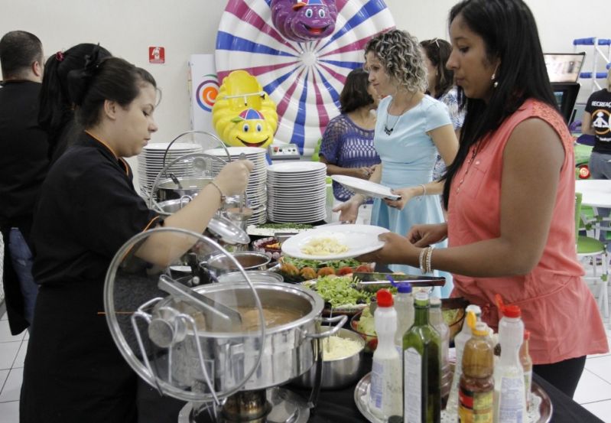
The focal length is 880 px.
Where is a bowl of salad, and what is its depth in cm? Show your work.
Pixel: (318, 268)
Edges: (277, 270), (372, 266)
Size in the image = sqrt((372 - 277)^2 + (270 - 266)^2) = 95 px
Real size: about 26.2 cm
Depth = focal length * real size / size in the image = 880 * 26.2 / 95 = 242.7 cm
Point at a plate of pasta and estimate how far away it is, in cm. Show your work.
Pixel: (334, 242)
Edges: (282, 248), (388, 231)
Size in the image = sqrt((388 - 282)^2 + (248 - 231)^2) = 107 px
Real size: about 27.1 cm
Depth = focal length * real size / size in the image = 880 * 27.1 / 107 = 222.9 cm
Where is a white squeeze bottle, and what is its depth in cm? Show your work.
Pixel: (386, 362)
Edges: (385, 289), (386, 418)
Size in the image = sqrt((386 - 385)^2 + (418 - 289)^2) = 129 px
Real size: about 22.7 cm
Depth = focal length * real size / size in the image = 880 * 22.7 / 129 = 154.9 cm
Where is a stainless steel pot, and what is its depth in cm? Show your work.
Pixel: (246, 345)
Edges: (171, 360), (344, 316)
Size in the image = sqrt((344 - 171)^2 + (360 - 316)^2) = 179 px
Real size: about 30.3 cm
Depth = focal length * real size / size in the image = 880 * 30.3 / 179 = 149.0 cm
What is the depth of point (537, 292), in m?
1.829
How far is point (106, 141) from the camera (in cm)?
194.8
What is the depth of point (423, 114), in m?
2.915
